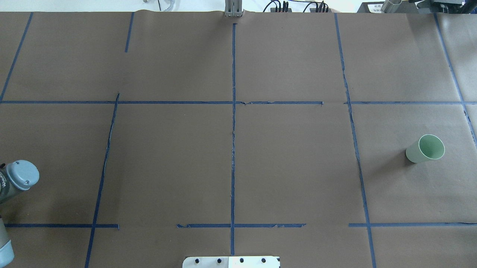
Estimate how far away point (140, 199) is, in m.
0.779
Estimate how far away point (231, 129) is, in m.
0.862
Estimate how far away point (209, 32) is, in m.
0.999
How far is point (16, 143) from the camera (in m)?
0.832
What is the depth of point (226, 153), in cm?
83.1
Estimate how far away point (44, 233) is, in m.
0.741
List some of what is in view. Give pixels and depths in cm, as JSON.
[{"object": "aluminium frame post", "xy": [233, 8], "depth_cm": 99.2}, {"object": "steel tumbler cup", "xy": [388, 7], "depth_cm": 107.8}, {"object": "green plastic cup", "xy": [428, 147], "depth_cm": 80.6}]
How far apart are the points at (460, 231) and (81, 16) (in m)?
1.492
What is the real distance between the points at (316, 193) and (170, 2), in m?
1.032
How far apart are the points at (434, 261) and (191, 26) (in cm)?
110.7
